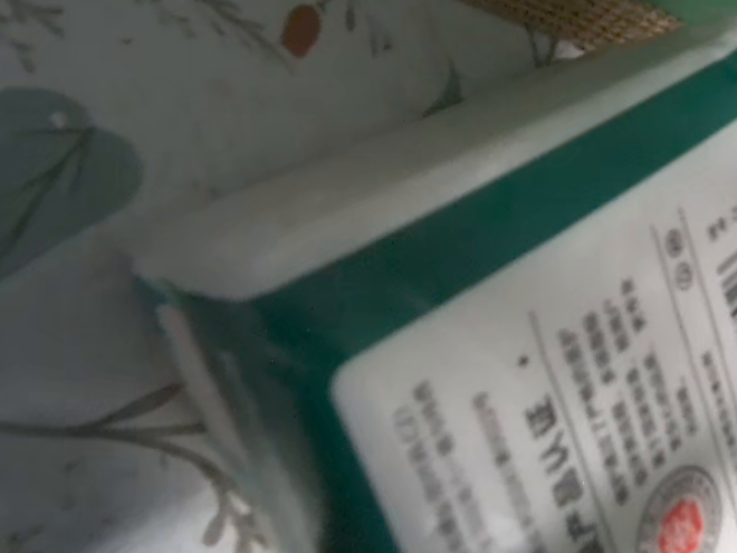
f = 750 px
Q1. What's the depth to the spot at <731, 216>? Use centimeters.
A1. About 9.8 cm.

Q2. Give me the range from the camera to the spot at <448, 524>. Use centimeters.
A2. About 8.4 cm.

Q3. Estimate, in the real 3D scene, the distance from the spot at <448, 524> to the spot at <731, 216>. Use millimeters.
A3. About 55 mm.

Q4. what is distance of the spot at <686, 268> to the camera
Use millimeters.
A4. About 95 mm.

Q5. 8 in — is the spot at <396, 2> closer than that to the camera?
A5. Yep.

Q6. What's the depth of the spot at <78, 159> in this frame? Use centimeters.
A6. About 12.1 cm.

